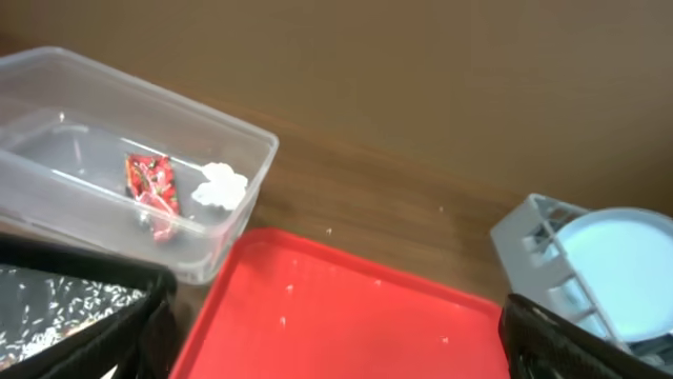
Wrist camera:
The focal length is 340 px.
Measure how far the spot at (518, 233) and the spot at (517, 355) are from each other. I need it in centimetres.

54.6

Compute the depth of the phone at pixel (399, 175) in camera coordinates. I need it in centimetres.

Not found

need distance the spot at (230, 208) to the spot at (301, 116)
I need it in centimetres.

28.7

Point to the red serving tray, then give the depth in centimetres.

(347, 267), 45.4 cm

